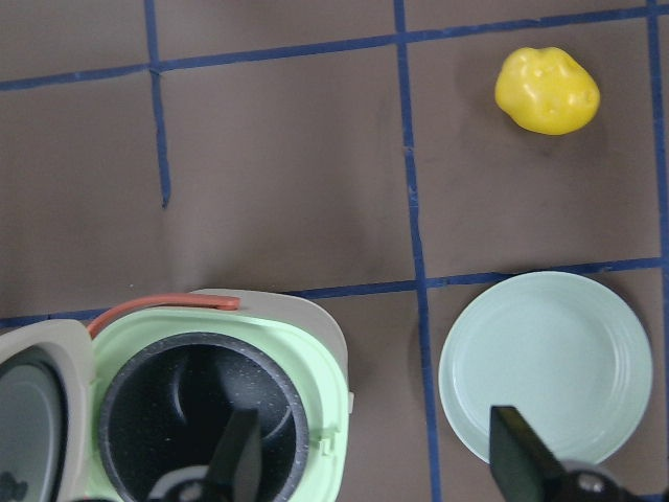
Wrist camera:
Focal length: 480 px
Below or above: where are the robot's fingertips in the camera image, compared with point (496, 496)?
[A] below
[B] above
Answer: B
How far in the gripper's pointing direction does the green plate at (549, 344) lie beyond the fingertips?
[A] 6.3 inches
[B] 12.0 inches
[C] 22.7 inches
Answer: B
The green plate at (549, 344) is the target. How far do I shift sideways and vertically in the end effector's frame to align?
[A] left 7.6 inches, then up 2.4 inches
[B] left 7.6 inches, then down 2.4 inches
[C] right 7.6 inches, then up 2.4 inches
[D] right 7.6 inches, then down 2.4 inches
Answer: D
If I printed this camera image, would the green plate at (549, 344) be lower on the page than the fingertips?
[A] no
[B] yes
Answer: A
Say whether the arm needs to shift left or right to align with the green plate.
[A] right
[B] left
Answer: A
